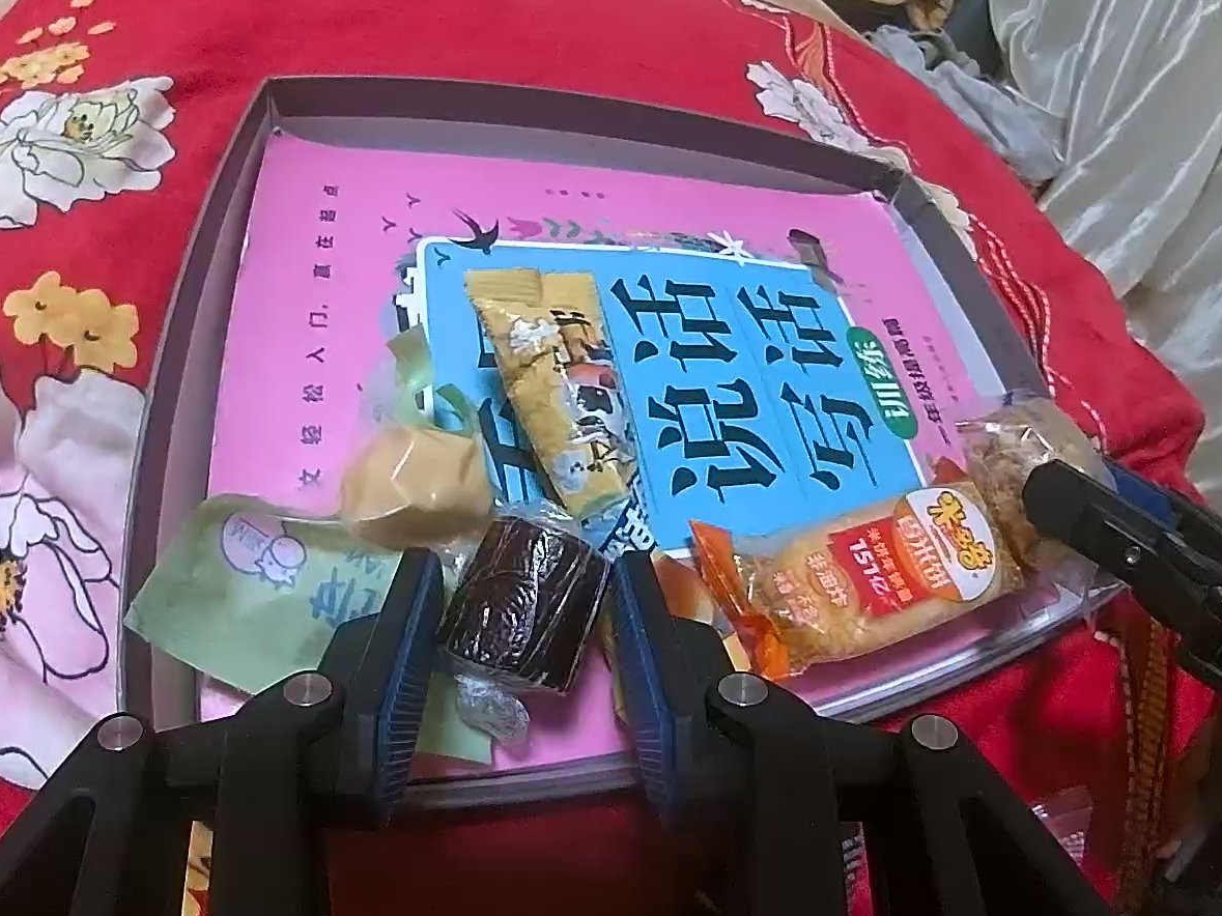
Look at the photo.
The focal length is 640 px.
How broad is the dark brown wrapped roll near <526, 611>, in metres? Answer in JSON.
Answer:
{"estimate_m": 0.027}
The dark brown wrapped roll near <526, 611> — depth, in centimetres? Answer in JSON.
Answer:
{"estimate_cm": 11.2}
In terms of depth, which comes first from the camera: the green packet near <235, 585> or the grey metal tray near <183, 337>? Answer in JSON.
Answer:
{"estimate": "green packet"}
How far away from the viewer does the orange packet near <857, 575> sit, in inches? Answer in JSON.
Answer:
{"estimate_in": 5.5}
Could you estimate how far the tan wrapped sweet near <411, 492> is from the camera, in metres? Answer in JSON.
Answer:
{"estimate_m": 0.128}
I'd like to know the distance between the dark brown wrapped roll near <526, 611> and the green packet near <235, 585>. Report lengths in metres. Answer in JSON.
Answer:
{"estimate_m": 0.058}
